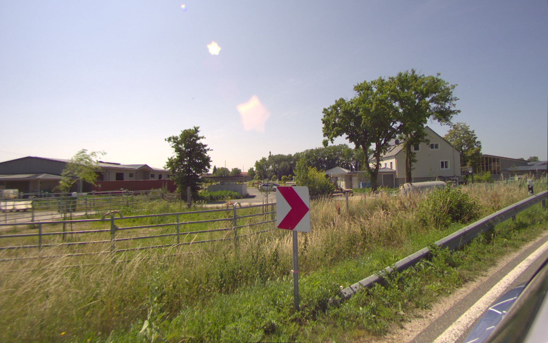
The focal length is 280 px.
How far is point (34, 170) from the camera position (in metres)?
47.6

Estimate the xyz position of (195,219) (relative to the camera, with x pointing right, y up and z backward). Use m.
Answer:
(-4.74, -3.12, -18.07)

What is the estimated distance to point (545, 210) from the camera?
10702 mm

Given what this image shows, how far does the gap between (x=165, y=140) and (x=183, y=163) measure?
134 inches

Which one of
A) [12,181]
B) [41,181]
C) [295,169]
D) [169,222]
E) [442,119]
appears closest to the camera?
[169,222]

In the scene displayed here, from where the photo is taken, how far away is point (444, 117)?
36812 millimetres

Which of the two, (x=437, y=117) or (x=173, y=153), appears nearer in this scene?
(x=173, y=153)

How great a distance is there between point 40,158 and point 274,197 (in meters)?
40.9

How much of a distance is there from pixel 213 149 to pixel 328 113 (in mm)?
17348

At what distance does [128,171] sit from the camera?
204 ft

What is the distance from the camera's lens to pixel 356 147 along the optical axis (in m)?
40.9

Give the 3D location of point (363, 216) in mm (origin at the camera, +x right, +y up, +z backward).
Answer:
(3903, -1936, -11905)

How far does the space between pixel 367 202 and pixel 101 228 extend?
14.4 meters

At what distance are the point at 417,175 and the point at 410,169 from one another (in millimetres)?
7643

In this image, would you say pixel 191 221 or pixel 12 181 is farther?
pixel 12 181

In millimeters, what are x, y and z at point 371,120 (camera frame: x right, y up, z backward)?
(11991, 5462, -33711)

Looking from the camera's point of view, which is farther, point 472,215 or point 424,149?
point 424,149

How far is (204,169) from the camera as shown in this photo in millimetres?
34684

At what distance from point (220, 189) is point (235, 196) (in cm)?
426

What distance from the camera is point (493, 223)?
6.73 m

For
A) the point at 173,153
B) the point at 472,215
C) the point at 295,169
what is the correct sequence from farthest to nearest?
the point at 173,153, the point at 295,169, the point at 472,215

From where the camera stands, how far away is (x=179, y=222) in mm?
16824

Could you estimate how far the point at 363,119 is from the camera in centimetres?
3519
